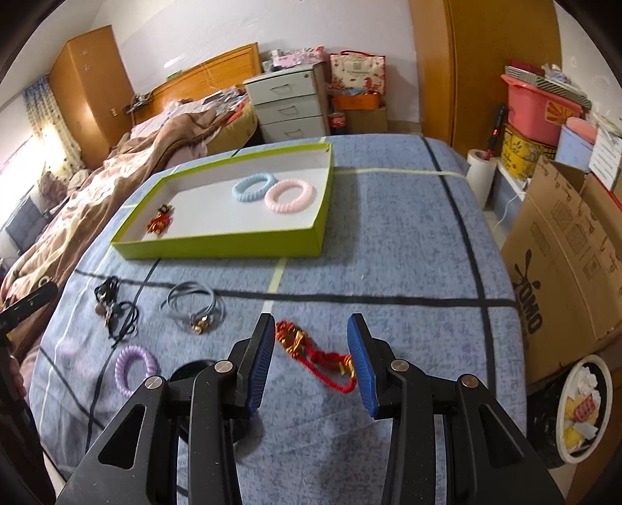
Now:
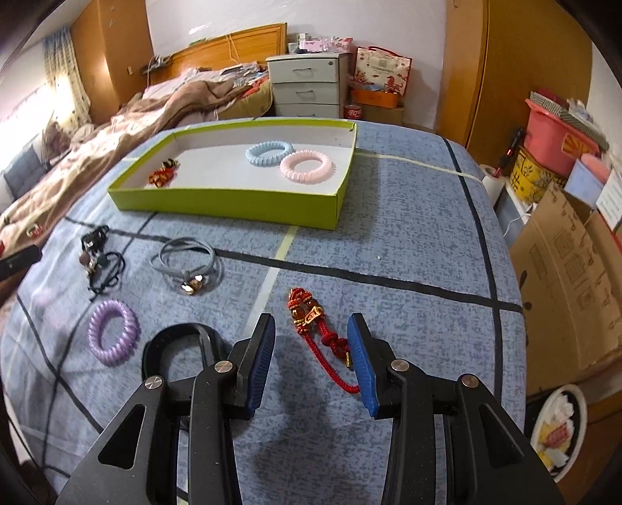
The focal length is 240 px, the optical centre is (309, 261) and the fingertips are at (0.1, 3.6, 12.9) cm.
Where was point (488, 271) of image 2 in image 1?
[474, 271]
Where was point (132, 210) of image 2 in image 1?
[137, 259]
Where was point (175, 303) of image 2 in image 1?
[187, 342]
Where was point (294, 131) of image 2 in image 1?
[274, 160]
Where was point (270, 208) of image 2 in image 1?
[258, 246]
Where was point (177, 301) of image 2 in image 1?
[189, 340]
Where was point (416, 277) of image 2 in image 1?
[399, 291]
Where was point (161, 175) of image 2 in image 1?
[158, 222]
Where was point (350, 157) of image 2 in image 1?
[327, 179]
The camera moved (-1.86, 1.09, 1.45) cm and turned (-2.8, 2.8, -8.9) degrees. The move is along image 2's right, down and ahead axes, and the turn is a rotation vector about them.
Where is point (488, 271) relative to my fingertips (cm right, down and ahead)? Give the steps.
Same point in image 1: (474, 271)
Lens distortion: too large to triangulate
Estimated depth ≈ 14.2 cm
Right of the camera ≈ 13.4 cm
Down from the camera ≈ 0.8 cm
Offset = (right, down, depth) − fingertips = (13.4, 0.8, 14.2) − (0.1, 3.6, 12.9) = (13.3, -2.8, 1.3) cm
Would closing now pinch that exact spot? no
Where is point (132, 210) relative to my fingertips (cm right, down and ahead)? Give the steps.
Same point in image 1: (137, 259)
Lens distortion: too large to triangulate
Estimated depth ≈ 21.9 cm
Right of the camera ≈ -20.6 cm
Down from the camera ≈ -5.9 cm
Offset = (right, down, depth) − fingertips = (-20.6, -5.9, 21.9) − (0.1, 3.6, 12.9) = (-20.7, -9.5, 9.0) cm
Would closing now pinch that exact spot? no
